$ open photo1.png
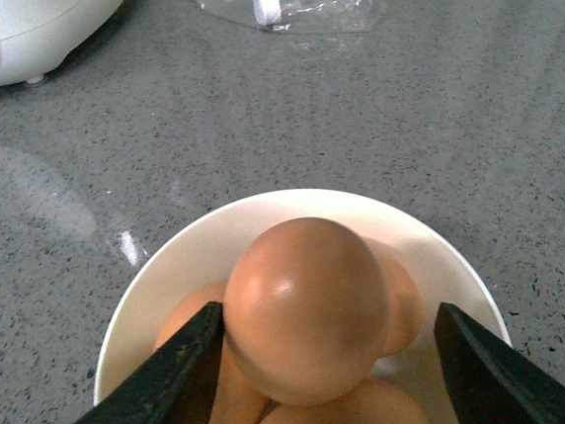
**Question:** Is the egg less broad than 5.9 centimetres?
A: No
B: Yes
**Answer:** B

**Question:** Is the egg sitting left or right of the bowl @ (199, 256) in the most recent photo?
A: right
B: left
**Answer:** A

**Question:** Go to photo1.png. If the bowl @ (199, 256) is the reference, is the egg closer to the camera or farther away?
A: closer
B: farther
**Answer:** A

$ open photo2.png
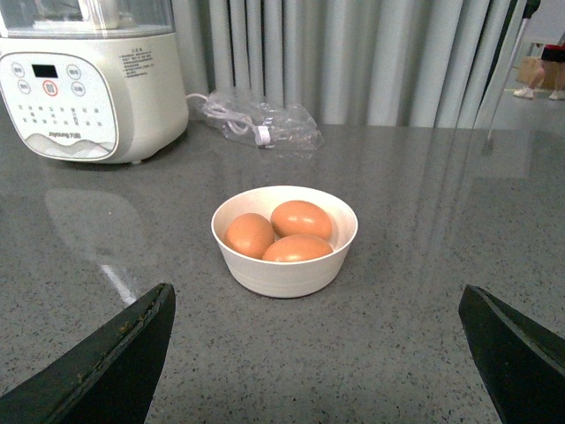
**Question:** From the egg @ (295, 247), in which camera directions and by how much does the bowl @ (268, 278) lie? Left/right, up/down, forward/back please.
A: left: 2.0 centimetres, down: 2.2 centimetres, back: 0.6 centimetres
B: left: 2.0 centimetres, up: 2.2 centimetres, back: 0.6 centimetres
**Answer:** A

